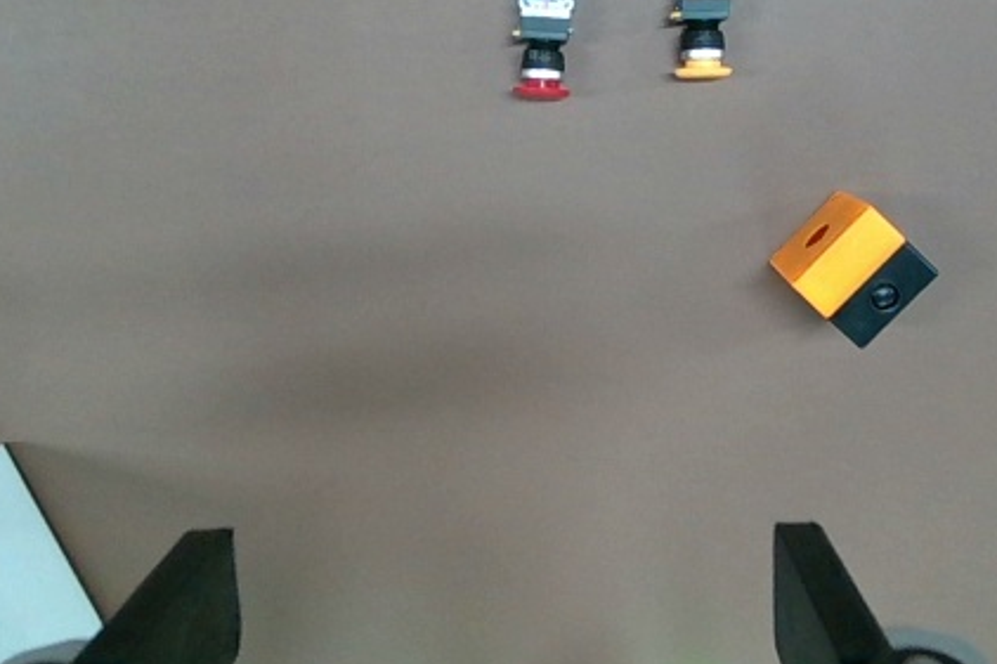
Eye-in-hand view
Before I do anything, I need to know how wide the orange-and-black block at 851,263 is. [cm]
The estimated width of the orange-and-black block at 851,263 is 8.6 cm.
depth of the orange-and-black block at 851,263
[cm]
From where the picture was taken, the orange-and-black block at 851,263 is about 58.3 cm away.
